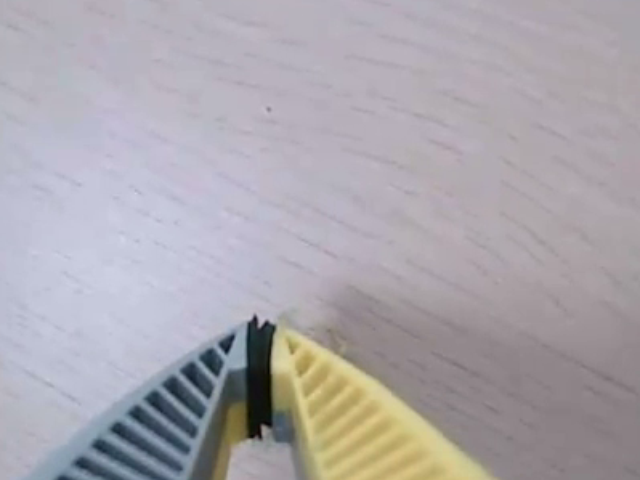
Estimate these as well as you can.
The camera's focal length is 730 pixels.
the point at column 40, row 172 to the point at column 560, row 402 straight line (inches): 4.2
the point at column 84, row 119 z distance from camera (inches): 5.6
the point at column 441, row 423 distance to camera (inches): 5.3
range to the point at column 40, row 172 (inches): 5.7
